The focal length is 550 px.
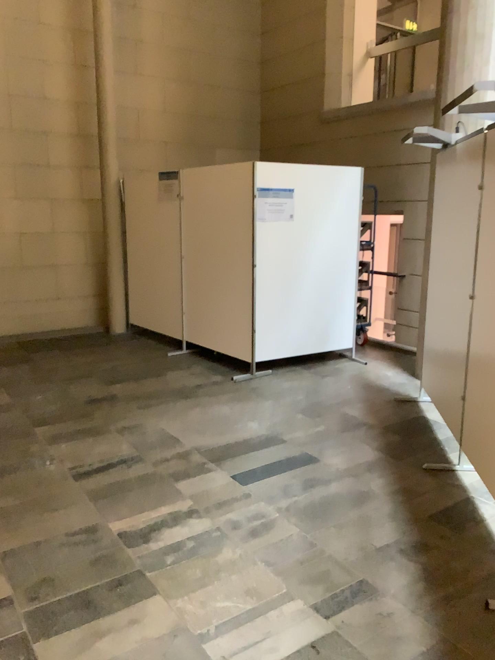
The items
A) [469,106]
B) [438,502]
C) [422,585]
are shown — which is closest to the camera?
[422,585]

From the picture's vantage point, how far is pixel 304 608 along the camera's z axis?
215 cm

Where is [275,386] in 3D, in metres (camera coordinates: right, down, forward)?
(0.24, 0.51, 4.80)

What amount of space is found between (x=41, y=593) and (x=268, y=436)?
1854mm

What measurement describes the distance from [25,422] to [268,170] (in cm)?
291

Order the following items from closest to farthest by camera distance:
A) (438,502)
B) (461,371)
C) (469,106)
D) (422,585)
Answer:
1. (422,585)
2. (469,106)
3. (438,502)
4. (461,371)

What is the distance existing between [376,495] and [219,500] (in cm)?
85

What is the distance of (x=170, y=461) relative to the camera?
11.1ft

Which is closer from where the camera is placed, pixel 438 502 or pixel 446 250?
pixel 438 502

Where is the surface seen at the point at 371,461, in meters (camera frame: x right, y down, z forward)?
(0.76, 0.82, 3.41)

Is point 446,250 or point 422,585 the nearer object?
point 422,585

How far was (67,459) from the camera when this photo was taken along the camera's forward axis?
338 centimetres

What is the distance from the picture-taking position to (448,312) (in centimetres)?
354

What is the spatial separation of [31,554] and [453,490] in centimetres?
220

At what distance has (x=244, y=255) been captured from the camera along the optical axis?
4953 millimetres

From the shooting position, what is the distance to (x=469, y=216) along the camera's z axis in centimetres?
329

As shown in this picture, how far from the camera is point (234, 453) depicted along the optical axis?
350 centimetres

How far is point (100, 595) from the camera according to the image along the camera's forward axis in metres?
2.22

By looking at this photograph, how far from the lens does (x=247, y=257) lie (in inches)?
193

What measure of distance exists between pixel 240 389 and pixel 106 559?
2.38 m

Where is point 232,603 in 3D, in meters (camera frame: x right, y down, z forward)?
(-0.07, 1.08, 2.18)

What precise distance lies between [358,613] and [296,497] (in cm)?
89
